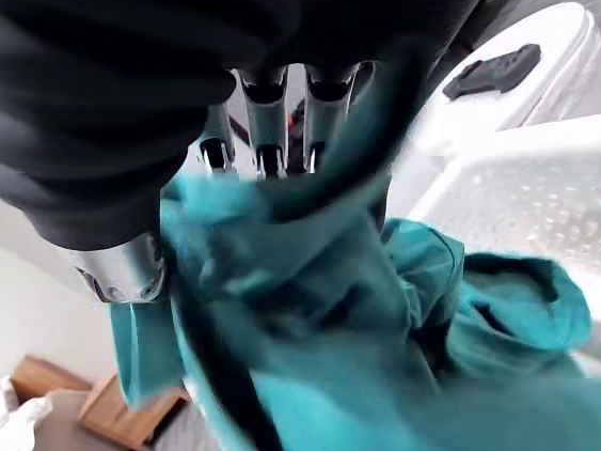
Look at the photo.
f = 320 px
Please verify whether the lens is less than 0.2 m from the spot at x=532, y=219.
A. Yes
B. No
B. No
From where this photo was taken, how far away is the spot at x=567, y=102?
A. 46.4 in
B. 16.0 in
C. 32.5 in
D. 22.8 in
D. 22.8 in
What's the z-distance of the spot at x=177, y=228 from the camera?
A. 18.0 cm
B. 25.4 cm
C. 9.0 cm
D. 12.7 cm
C. 9.0 cm
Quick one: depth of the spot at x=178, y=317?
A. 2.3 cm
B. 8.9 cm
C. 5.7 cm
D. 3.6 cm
B. 8.9 cm
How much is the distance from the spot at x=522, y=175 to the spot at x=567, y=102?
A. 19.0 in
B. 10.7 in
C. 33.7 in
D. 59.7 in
A. 19.0 in
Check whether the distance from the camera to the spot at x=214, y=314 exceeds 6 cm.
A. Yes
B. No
A. Yes
